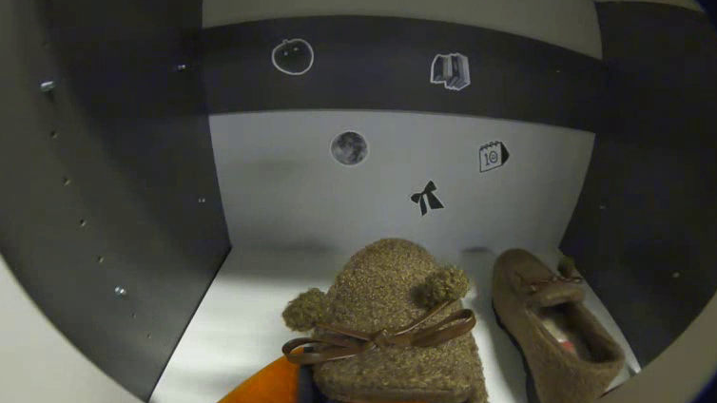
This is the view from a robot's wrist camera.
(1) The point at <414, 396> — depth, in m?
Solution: Maybe 0.088 metres.
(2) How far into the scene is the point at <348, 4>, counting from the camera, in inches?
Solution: Roughly 9.8 inches.
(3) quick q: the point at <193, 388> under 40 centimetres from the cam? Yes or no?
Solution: yes
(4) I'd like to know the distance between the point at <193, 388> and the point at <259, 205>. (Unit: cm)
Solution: Somewhere around 25.6 centimetres.
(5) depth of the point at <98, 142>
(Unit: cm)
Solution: The depth is 13.8 centimetres.
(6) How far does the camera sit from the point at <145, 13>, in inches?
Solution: Approximately 6.0 inches.
